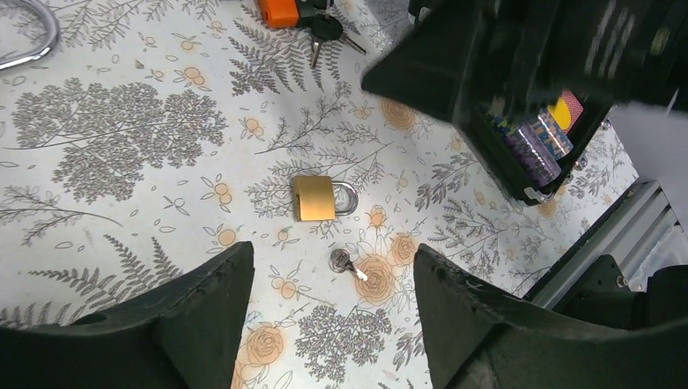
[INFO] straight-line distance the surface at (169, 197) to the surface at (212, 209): 3 cm
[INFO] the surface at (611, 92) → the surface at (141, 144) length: 28 cm
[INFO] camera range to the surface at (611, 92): 18 cm
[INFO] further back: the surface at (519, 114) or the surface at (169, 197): The surface at (169, 197)
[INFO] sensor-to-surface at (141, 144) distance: 26 cm
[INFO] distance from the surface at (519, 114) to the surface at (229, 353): 18 cm
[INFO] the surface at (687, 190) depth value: 58 cm
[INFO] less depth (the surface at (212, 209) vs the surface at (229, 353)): The surface at (229, 353)
